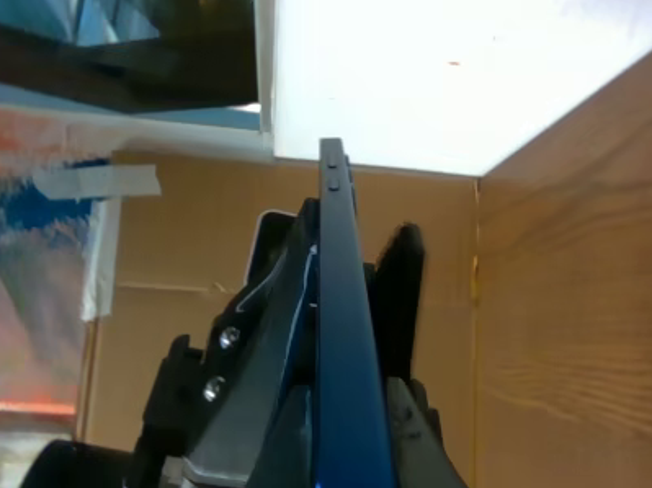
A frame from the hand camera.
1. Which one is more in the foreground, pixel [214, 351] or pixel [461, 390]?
Pixel [214, 351]
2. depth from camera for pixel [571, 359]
Roughly 22.8 inches
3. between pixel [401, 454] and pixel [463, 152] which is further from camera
Pixel [463, 152]
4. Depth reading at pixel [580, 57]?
Roughly 20.1 inches
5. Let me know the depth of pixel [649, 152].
Roughly 18.9 inches
